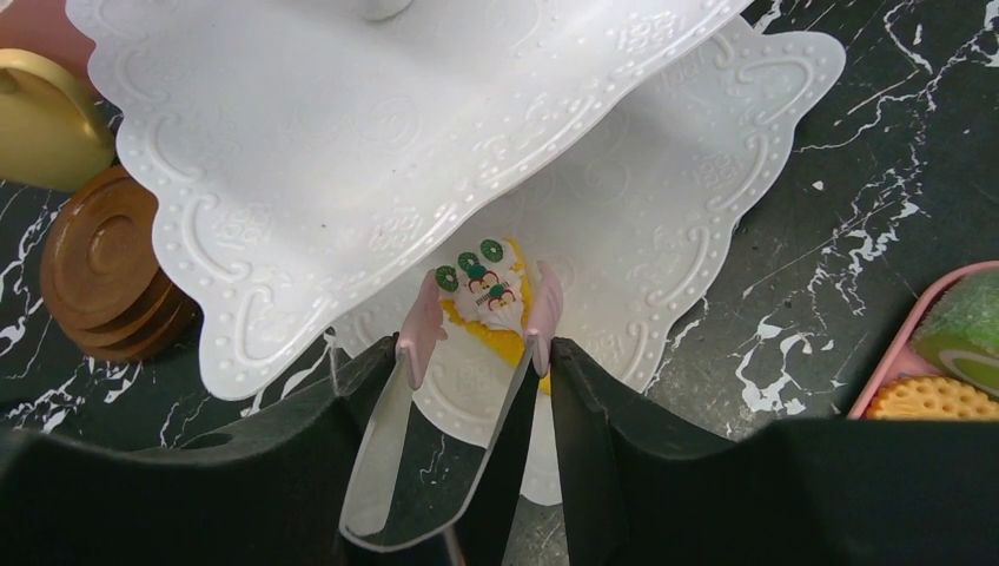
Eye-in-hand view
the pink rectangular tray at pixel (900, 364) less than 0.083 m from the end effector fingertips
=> no
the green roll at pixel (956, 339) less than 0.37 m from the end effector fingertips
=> yes
